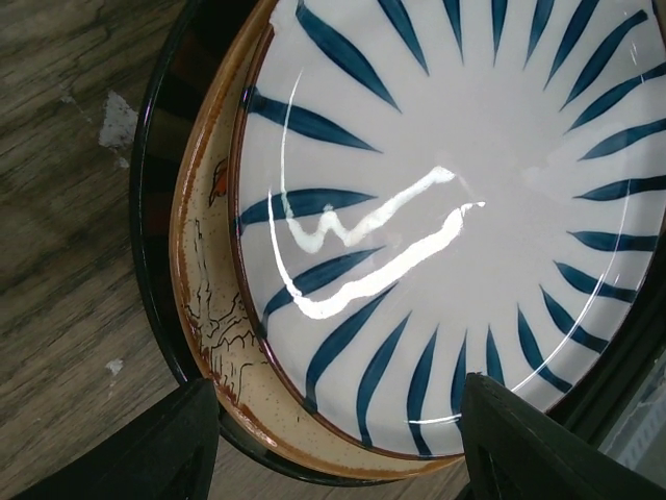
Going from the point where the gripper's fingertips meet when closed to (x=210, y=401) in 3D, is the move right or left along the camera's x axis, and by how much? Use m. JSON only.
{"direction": "left", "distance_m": 0.029}

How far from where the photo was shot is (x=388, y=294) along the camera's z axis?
0.146m

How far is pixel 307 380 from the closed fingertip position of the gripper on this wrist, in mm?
37

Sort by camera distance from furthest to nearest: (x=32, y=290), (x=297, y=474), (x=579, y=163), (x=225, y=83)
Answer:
(x=579, y=163) → (x=297, y=474) → (x=32, y=290) → (x=225, y=83)

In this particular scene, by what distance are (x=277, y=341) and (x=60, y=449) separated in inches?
3.20

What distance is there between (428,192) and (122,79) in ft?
0.345

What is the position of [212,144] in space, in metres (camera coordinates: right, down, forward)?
(-0.031, -0.027, 0.102)

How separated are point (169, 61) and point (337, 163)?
5.3 centimetres

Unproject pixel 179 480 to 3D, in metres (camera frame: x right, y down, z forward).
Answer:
(-0.031, 0.044, 0.079)

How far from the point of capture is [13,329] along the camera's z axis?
119 mm

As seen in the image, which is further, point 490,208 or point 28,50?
point 490,208

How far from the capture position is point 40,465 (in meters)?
0.128

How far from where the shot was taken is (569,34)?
15.6 centimetres

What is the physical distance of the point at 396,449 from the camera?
0.484 feet

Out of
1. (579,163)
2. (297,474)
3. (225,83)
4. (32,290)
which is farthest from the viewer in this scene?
(579,163)

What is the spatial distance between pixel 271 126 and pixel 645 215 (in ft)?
0.606

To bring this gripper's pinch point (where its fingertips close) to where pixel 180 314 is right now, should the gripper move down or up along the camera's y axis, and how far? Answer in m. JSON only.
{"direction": "up", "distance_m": 0.019}

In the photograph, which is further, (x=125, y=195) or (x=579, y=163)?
(x=579, y=163)

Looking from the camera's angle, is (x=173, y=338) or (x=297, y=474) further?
(x=297, y=474)

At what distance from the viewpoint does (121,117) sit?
12.5 cm

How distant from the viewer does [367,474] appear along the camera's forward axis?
0.144m

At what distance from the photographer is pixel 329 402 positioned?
13.5 cm

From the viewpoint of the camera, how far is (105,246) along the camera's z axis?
128 mm

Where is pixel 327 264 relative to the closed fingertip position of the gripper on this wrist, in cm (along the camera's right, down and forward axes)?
(-0.4, -3.1, 3.6)

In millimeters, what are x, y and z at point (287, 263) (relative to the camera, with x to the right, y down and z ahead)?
(-15, 3, 123)

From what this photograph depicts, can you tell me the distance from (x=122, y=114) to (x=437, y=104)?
0.335 feet

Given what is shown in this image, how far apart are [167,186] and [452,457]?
0.143 meters
